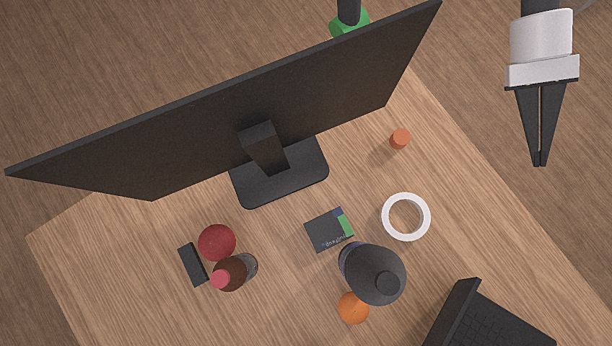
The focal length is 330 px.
- What depth does the camera see the box @ (328, 229) at? A rough figure will do. Don't use digits.
- seven hundred twelve millimetres
- I want the one farther from the camera, pixel (172, 194) or pixel (455, 298).
- pixel (172, 194)
- Which is closest to the camera between pixel (242, 218) and pixel (390, 6)?
- pixel (242, 218)
- how far behind pixel (359, 108), depth-wise, is pixel (213, 70)? A rough figure will do. Don't use digits.
- one thousand one hundred eighty-six millimetres
- Work out how far the cylinder @ (400, 138) is from the camera's viewpoint. A rough figure will do. Don't use digits.
- seven hundred twenty-nine millimetres
- Which is nearer in depth, the block @ (193, 264) or pixel (239, 260)?
- pixel (239, 260)
- What's the length of the vector from the box @ (328, 229) to the block @ (193, 264)? A rough figure will do. Don't use digits.
- three hundred six millimetres
